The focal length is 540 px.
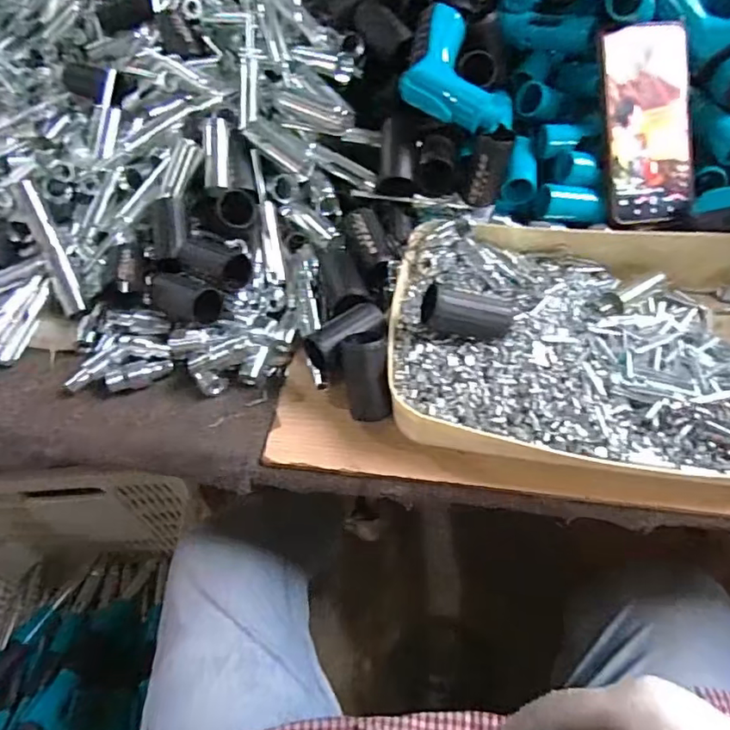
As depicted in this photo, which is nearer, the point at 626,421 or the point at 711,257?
the point at 626,421

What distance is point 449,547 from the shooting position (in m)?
0.919

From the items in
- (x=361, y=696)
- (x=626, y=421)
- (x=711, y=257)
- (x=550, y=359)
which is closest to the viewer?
(x=626, y=421)

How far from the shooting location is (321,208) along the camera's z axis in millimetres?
504

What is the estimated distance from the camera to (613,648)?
0.457 metres

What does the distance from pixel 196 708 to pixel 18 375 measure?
1.048 ft

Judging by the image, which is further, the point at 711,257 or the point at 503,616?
the point at 503,616

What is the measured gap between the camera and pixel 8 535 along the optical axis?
0.862 meters

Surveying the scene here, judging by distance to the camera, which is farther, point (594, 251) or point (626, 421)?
point (594, 251)

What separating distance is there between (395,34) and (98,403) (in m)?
0.428

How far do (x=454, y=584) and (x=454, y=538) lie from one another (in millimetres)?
73

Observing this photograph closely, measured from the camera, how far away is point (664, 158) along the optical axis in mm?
471

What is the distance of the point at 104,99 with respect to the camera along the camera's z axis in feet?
1.903

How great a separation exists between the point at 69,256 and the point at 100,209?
5.5 cm

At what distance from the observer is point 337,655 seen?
33.94 inches

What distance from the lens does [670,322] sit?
44.0cm

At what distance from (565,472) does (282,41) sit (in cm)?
47.8

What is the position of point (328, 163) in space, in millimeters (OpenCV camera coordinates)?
(-34, -185, 496)

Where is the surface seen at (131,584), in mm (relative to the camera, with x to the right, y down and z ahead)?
(-377, 355, 868)

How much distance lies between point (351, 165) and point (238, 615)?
0.419 metres

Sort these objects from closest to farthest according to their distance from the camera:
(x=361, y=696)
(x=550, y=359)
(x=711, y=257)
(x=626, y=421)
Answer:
1. (x=626, y=421)
2. (x=550, y=359)
3. (x=711, y=257)
4. (x=361, y=696)

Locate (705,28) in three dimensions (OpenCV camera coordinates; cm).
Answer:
(29.4, -29.0, 46.5)

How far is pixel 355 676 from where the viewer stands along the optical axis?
854mm
